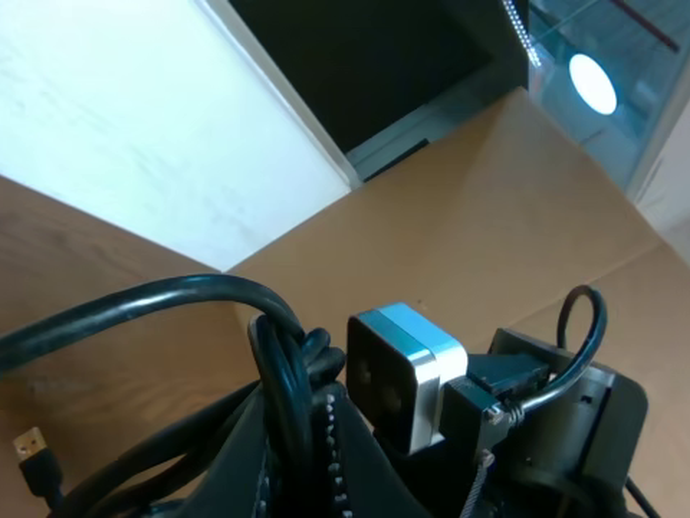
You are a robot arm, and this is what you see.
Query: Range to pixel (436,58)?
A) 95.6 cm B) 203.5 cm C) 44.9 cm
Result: A
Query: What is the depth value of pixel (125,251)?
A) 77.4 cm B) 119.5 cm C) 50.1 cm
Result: A
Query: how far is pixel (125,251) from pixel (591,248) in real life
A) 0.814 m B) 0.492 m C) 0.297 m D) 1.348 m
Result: A
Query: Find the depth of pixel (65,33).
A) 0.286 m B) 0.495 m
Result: B
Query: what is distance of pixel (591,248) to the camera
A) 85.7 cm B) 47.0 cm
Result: A
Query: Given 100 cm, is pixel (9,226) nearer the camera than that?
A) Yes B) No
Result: A
